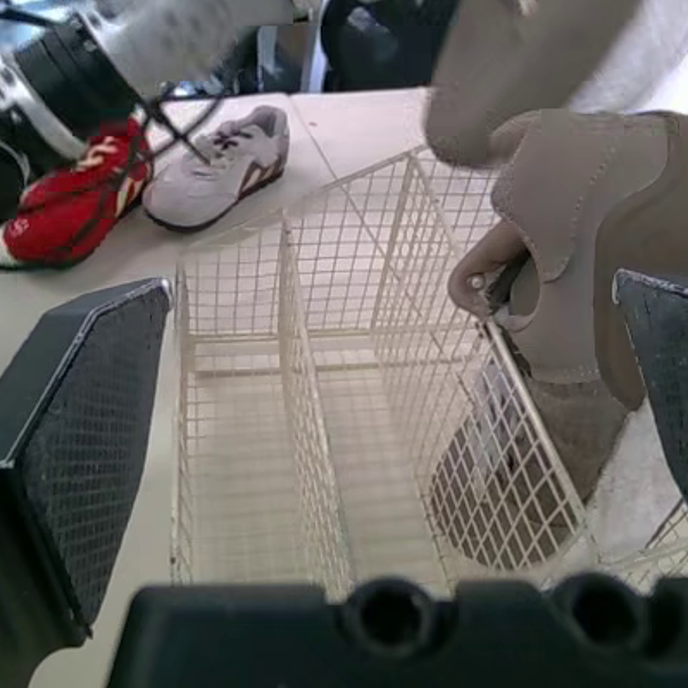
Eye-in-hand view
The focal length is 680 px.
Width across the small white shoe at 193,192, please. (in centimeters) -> Around 7.3 cm, I'd say.
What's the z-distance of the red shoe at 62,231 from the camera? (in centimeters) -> About 52.8 cm.
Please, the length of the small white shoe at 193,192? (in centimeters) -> Around 15.8 cm, longest side.
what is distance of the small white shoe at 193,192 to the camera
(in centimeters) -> Roughly 57.7 cm from the viewpoint.
